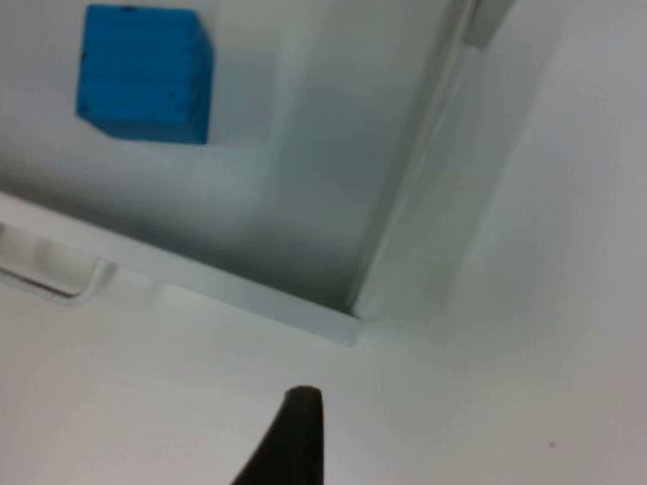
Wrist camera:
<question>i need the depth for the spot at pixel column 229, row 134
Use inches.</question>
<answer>About 10.2 in</answer>
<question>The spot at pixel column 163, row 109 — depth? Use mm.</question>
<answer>About 224 mm</answer>
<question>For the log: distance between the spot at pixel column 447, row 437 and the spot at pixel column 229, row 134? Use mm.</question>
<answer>About 154 mm</answer>
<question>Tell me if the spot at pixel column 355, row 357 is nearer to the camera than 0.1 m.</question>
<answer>No</answer>
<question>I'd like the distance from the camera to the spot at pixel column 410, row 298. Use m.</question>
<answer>About 0.267 m</answer>
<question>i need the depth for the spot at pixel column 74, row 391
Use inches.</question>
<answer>About 10.6 in</answer>
